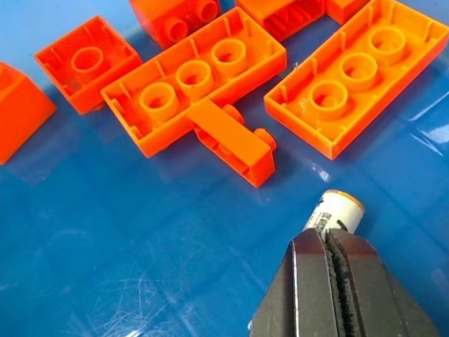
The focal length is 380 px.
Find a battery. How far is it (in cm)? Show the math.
Location: (335, 213)
Opposite edges: (316, 207), (356, 227)
Size in pixels = √((356 - 316)² + (227 - 207)²) = 45 px
True size ≈ 1.5 cm
Depth = focal length × true size / size in pixels = 380 × 1.5 / 45 = 12.7 cm
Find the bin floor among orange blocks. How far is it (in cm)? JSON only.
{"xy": [192, 79], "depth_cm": 14.3}
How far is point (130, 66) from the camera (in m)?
0.145
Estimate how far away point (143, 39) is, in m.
0.164
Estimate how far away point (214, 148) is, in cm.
13.7
